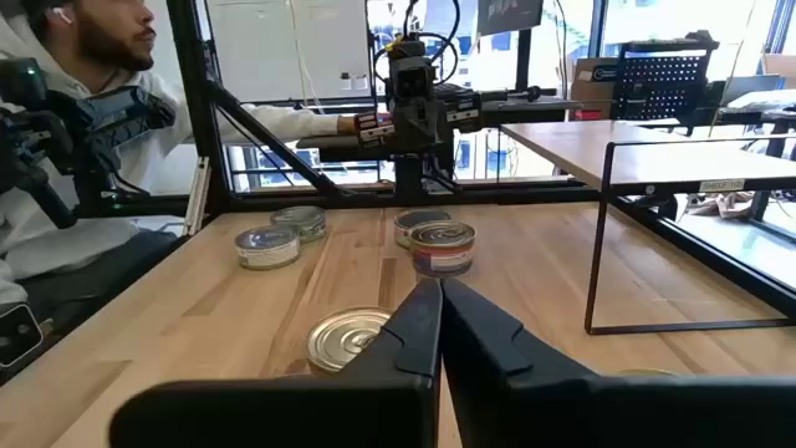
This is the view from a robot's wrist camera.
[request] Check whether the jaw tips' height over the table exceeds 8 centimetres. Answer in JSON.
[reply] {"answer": true}
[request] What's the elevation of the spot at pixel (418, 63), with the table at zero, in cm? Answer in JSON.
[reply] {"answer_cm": 24.8}
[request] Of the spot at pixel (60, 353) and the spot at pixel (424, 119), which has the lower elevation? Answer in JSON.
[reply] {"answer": "spot at pixel (60, 353)"}
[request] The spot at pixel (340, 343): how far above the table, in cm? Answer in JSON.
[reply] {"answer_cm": 4.1}
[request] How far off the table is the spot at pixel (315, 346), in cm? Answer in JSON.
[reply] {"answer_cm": 4.2}
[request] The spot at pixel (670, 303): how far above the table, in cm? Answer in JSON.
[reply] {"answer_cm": 0.0}
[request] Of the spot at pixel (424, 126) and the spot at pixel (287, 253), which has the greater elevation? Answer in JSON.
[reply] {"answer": "spot at pixel (424, 126)"}
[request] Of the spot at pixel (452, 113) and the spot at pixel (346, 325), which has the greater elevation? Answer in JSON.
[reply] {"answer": "spot at pixel (452, 113)"}
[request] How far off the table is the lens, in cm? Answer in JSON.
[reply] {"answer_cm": 23.7}
